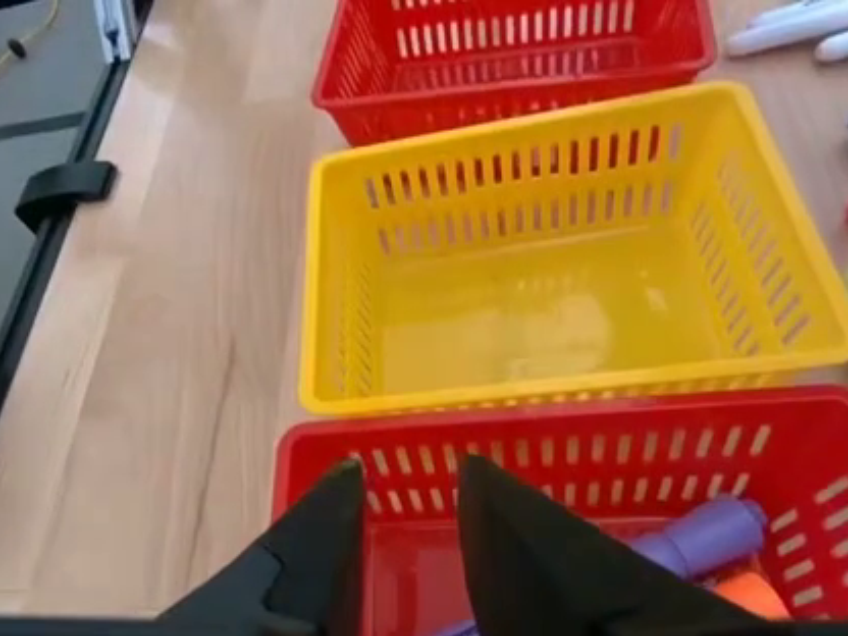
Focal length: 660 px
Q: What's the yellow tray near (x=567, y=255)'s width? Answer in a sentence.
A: The span of the yellow tray near (x=567, y=255) from edge to edge is 150 millimetres.
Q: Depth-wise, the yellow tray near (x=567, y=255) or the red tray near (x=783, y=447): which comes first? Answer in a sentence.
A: From the camera's viewpoint, the closer of the yellow tray near (x=567, y=255) and the red tray near (x=783, y=447) is the red tray.
